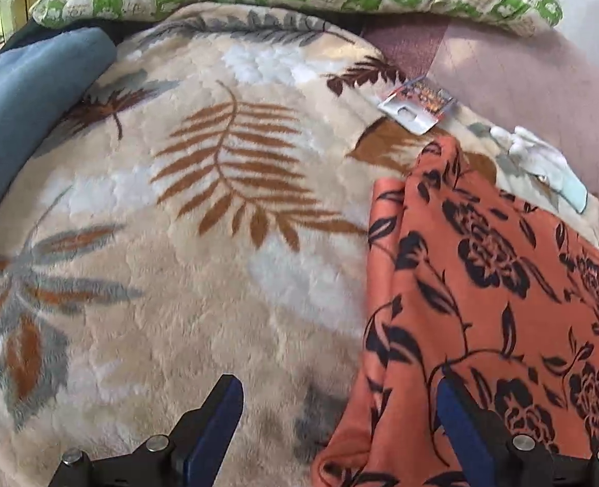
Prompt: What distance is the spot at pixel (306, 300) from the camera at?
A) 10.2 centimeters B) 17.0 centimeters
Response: B

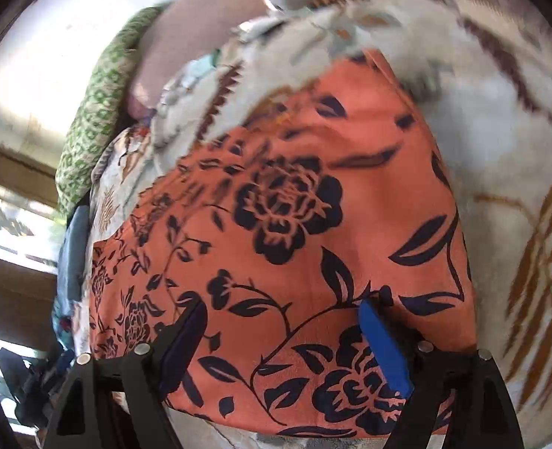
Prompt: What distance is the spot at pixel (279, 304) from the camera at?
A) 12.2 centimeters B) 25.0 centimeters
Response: A

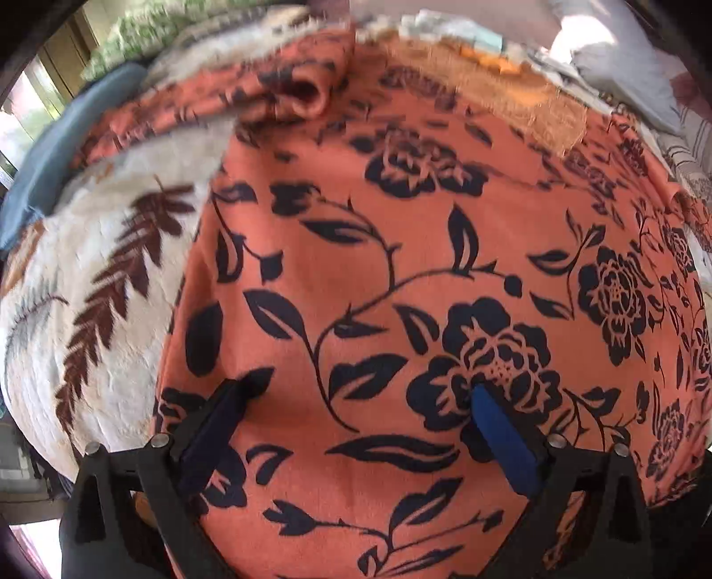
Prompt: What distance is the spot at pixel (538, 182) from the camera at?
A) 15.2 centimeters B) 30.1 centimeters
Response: A

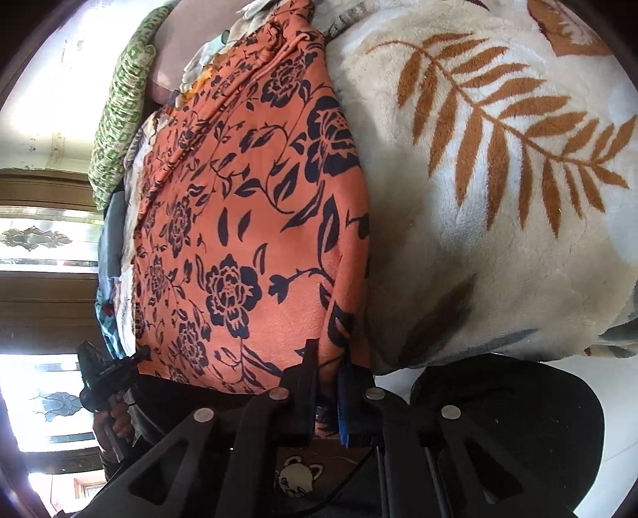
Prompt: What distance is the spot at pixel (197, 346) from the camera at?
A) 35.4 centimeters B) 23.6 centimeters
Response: B

